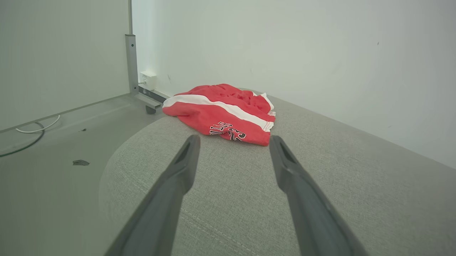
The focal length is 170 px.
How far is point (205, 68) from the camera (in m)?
0.851
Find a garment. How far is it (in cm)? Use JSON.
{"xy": [223, 111], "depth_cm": 34.5}
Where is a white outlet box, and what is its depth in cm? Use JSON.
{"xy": [148, 76], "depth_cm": 95.3}
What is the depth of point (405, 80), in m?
0.550
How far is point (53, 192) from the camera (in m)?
0.491
